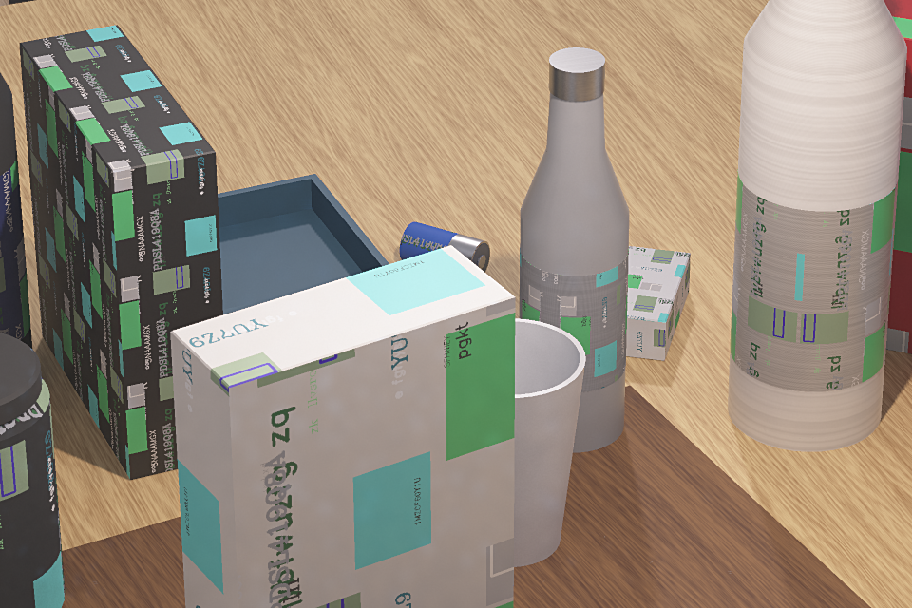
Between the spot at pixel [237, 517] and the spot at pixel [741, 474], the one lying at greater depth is the spot at pixel [741, 474].
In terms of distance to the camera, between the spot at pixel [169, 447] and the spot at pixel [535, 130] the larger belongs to the spot at pixel [535, 130].
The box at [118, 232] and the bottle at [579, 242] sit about 25 cm from each other.
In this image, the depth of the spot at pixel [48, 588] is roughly 174 cm.
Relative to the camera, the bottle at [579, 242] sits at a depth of 182 cm.
